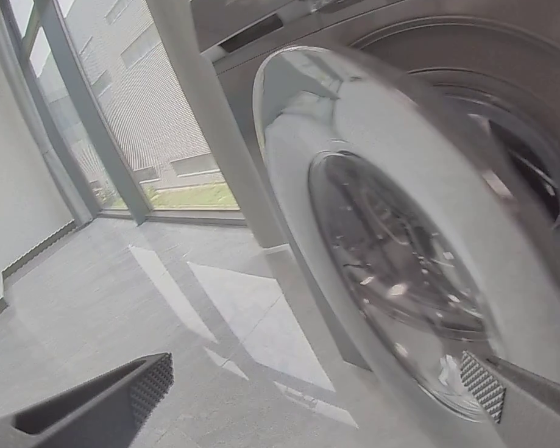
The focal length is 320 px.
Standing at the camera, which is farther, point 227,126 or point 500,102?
point 227,126

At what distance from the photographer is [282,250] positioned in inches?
53.81

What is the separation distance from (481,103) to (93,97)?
8.556 feet

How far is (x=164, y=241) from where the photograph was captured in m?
2.02

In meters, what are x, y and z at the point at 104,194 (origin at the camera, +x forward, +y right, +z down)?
(3.139, -1.854, -0.287)

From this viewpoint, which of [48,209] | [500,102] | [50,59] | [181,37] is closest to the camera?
[500,102]

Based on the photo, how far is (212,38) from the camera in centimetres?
39.5

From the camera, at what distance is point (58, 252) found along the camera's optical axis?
298.7 centimetres

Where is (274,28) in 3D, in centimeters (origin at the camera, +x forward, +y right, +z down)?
(33.1, -1.1, -22.8)

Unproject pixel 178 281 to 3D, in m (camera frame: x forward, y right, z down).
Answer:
(1.501, -0.489, 0.277)

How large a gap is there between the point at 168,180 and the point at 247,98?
74.82 inches

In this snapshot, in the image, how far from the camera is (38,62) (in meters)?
2.43

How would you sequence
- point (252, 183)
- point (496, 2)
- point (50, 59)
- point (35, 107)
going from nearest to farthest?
point (496, 2)
point (252, 183)
point (50, 59)
point (35, 107)

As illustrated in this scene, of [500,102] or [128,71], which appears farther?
[128,71]

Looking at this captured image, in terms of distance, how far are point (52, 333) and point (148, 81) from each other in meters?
1.50

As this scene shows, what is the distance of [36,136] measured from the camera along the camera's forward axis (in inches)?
115.70

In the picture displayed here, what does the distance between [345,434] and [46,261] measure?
10.929 feet

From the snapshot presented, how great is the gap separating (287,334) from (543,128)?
862mm

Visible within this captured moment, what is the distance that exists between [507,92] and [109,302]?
6.016 ft

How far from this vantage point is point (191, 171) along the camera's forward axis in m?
1.96

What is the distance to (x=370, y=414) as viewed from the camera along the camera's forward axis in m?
0.62

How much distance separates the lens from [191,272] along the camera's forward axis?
1528 mm

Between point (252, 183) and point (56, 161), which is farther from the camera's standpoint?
point (56, 161)
